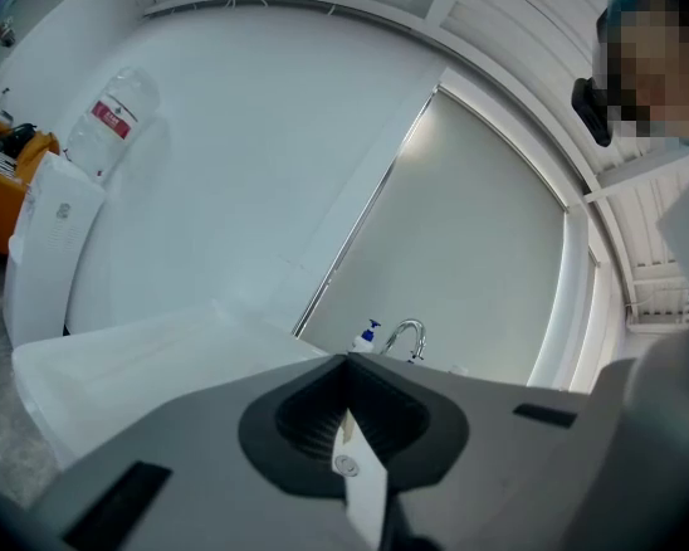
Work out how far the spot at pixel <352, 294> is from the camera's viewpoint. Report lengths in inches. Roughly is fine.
Maybe 29 in.

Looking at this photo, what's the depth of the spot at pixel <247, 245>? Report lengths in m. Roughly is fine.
Roughly 0.53 m.

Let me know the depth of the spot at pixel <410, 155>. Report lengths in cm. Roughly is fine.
The camera is 80 cm from the spot at pixel <410, 155>.

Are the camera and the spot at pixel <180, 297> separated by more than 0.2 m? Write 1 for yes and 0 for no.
1

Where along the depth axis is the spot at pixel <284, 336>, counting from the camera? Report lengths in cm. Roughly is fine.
It's roughly 54 cm from the lens.

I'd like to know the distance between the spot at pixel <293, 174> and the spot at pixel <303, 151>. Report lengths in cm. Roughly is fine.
Roughly 10 cm.

